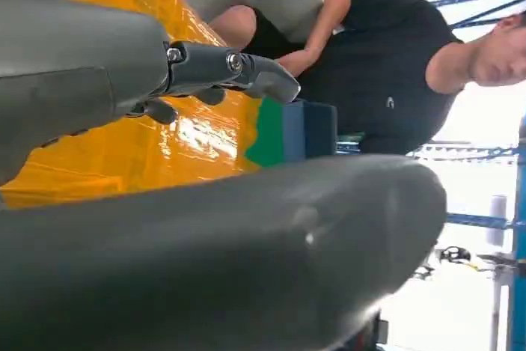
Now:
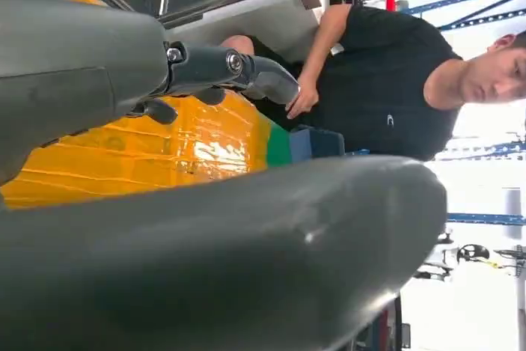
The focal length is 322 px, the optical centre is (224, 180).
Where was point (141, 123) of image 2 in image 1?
hidden
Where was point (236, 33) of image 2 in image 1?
[239, 3]
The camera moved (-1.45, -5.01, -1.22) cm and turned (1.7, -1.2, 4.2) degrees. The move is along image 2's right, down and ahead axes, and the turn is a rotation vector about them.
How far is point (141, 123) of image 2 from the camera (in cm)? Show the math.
In image 1: hidden, so can't triangulate
Depth ≈ 35.6 cm
